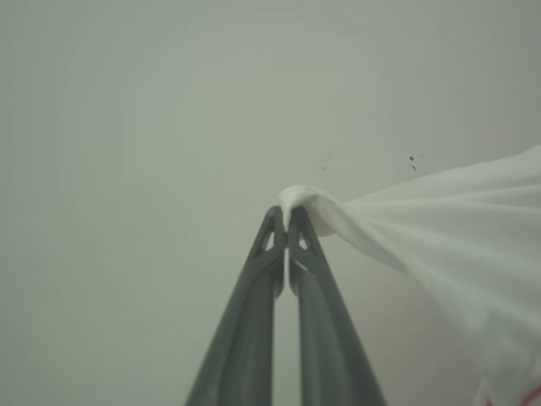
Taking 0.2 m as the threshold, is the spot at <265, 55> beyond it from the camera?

yes

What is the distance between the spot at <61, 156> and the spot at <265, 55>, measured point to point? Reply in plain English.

Measured point to point, the spot at <61, 156> and the spot at <265, 55> are 0.317 m apart.

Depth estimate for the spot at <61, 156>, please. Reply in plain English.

The camera depth at the spot at <61, 156> is 0.394 m.

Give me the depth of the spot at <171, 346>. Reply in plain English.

The spot at <171, 346> sits 0.402 m from the camera.

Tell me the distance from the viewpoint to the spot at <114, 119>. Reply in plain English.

The spot at <114, 119> appears at a camera distance of 0.394 m.

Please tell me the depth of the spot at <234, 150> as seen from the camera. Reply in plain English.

The spot at <234, 150> lies at roughly 0.394 m from the camera.

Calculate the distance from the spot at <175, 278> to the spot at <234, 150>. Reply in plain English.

A string stretched from the spot at <175, 278> to the spot at <234, 150> would measure 0.195 m.

